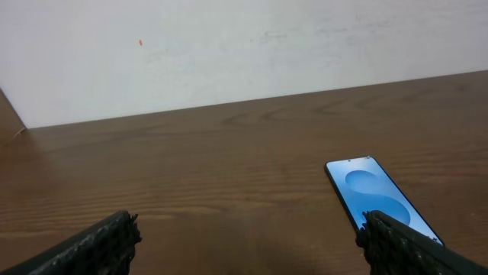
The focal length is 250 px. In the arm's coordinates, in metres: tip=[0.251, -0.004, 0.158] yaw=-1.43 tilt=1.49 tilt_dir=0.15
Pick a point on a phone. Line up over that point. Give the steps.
Phone: at (368, 192)
Going straight down, the gripper lands: below the picture
Error right in the picture ≈ 0.141 m
Error up in the picture ≈ 0.167 m
Picture right, in the arm's axes = (cos(yaw), sin(yaw)) = (cos(-1.43), sin(-1.43)) = (0.140, -0.990)
Picture up, in the arm's axes = (-sin(yaw), cos(yaw)) = (0.990, 0.140)
Move = error right * picture right + error up * picture up = 0.141 * (0.140, -0.990) + 0.167 * (0.990, 0.140) = (0.185, -0.116) m
Goal = tip + move = (0.251, -0.004) + (0.185, -0.116) = (0.436, -0.120) m
Distance to move = sqrt(0.185^2 + (-0.116)^2) = 0.218 m
Lined up before moving (within 0.02 m)? 0.218 >= 0.02, so no
